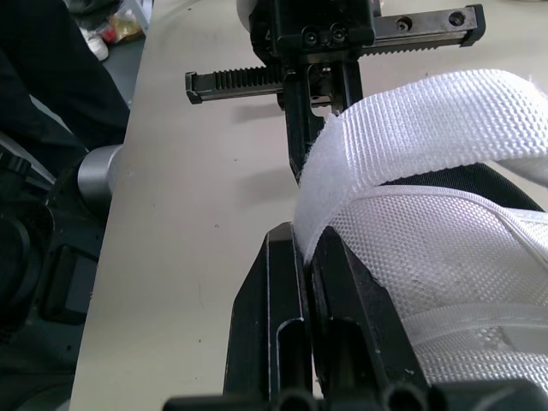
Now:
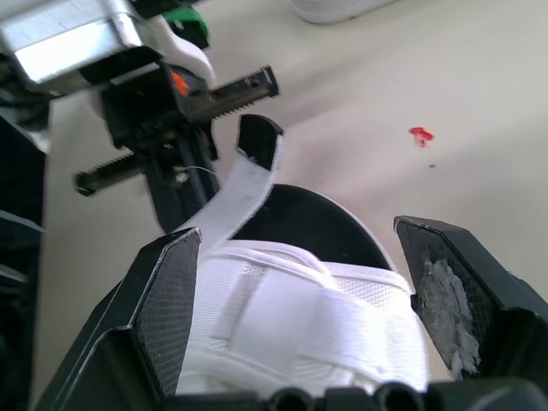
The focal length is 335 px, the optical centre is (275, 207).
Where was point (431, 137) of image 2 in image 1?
out of view
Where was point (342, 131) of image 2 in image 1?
hidden
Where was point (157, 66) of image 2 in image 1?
out of view
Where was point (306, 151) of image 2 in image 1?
hidden
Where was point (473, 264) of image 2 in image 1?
on the gripper
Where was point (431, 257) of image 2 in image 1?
on the gripper
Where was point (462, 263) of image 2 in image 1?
on the gripper
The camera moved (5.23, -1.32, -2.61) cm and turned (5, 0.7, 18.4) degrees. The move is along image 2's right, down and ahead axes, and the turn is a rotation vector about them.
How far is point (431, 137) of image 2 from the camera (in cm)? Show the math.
In image 1: out of view, so can't triangulate
Depth by eye ≈ 17.7 cm
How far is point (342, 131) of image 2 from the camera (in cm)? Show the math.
In image 1: hidden, so can't triangulate
Depth by eye ≈ 19.7 cm
